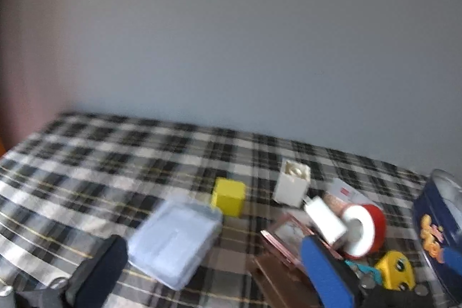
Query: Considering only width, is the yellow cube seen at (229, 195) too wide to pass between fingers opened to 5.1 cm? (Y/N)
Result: N
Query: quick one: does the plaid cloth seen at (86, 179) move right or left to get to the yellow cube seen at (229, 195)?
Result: right
